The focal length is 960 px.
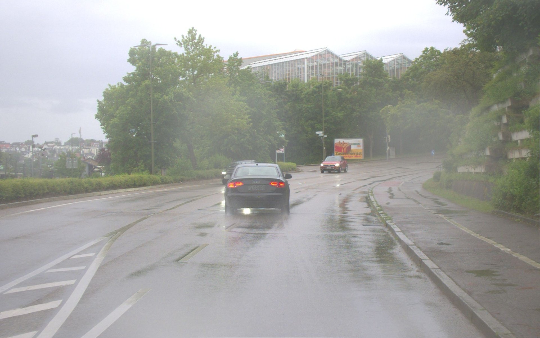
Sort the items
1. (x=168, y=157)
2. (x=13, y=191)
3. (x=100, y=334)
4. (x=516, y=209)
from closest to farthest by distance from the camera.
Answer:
(x=100, y=334) → (x=516, y=209) → (x=13, y=191) → (x=168, y=157)

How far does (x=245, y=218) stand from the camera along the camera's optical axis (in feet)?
74.9

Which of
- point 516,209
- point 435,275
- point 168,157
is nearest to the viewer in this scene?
point 435,275

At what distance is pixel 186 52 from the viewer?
59375 mm

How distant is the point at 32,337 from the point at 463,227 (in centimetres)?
1238

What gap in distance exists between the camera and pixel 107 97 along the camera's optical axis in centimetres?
5879

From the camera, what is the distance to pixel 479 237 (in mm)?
16388

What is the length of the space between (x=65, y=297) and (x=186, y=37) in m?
55.0

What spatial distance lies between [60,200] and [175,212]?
252 inches

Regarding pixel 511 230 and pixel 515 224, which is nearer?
pixel 511 230

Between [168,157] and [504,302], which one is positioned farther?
[168,157]

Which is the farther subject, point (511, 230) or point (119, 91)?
point (119, 91)

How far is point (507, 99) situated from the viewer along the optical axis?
33.8 metres

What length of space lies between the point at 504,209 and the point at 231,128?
5212 cm

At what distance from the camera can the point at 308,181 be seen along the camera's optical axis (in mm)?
24995

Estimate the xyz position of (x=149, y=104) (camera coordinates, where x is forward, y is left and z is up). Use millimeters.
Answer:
(59595, 7331, 3776)

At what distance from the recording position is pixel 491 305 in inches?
355

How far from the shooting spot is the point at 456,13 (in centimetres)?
3658

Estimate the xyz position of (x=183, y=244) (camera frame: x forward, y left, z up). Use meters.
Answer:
(16.07, 1.41, -1.30)

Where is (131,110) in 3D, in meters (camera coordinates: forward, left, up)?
(56.52, 8.02, 3.22)

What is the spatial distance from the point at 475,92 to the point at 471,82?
4.35m

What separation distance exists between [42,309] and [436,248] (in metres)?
7.11

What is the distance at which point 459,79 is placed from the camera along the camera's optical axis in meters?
49.5
